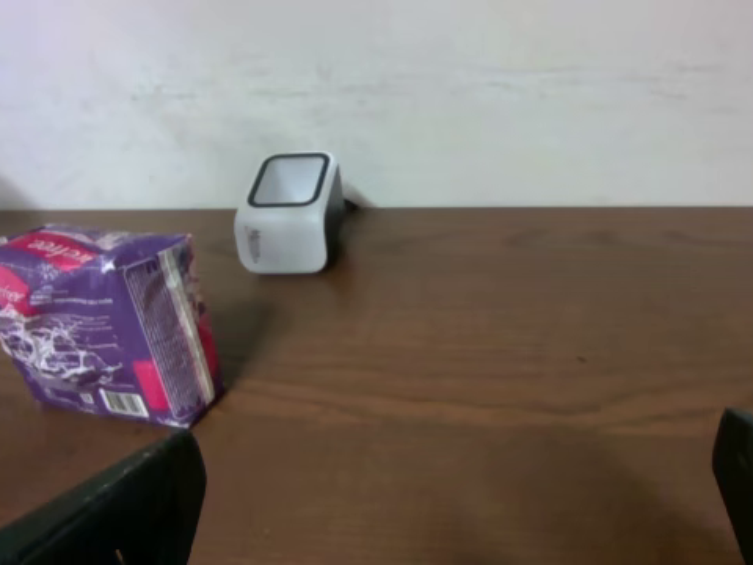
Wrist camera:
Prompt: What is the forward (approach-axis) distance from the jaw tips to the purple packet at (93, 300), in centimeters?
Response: That'd be 17.6 centimeters.

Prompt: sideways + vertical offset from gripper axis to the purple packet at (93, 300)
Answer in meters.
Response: Go 0.196 meters left and 0.055 meters down.

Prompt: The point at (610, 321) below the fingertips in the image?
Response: No.

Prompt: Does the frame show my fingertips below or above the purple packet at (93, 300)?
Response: The fingertips appear below the purple packet at (93, 300) in the frame.

